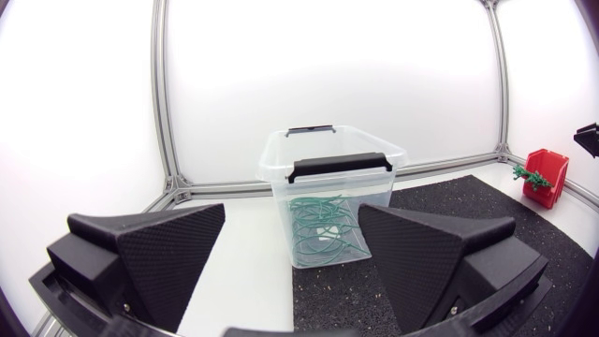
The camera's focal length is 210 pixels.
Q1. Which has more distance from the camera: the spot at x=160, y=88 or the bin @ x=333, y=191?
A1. the spot at x=160, y=88

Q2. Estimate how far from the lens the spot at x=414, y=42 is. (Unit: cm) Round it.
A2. ~54 centimetres

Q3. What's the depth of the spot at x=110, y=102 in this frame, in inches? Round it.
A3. ~14 inches

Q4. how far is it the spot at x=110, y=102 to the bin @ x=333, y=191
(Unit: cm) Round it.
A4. ~51 centimetres

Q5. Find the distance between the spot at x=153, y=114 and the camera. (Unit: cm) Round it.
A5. ~54 centimetres

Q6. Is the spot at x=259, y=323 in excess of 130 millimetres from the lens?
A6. yes

